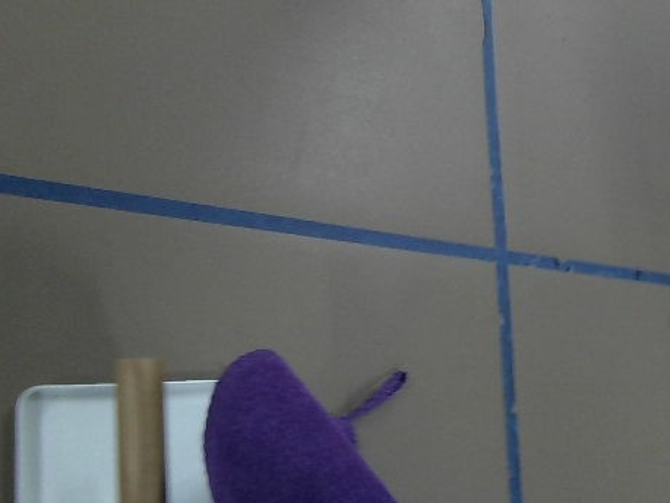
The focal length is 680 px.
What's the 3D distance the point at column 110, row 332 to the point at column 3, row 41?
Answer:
It's about 15.9 cm.
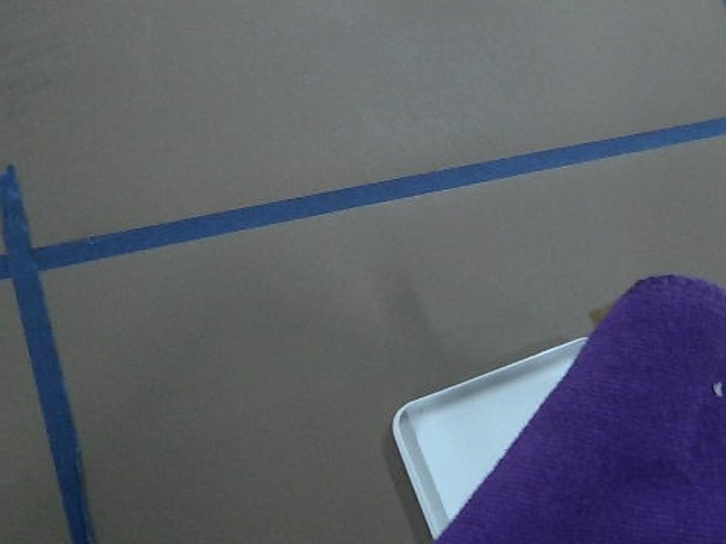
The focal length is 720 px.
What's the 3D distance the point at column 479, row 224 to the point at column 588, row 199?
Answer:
It's about 6.2 cm.
